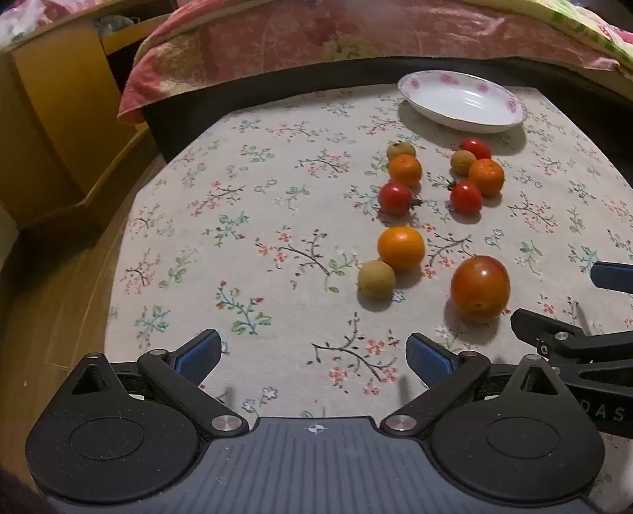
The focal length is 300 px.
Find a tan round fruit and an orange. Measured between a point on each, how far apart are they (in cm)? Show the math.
Tan round fruit: at (376, 277), depth ≈ 18.1 cm
Orange: at (400, 245), depth ≈ 18.5 cm
Difference in the image plane ≈ 2.6 cm
Depth difference = 18.5 - 18.1 = 0.4 cm
Straight-line distance = √(difference in the image plane² + depth difference²) = √(2.6² + 0.4²) = 2.6 cm
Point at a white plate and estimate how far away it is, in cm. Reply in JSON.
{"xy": [465, 102], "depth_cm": 33.0}
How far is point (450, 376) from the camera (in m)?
0.077
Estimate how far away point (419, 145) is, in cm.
28.8
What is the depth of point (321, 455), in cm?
5.1
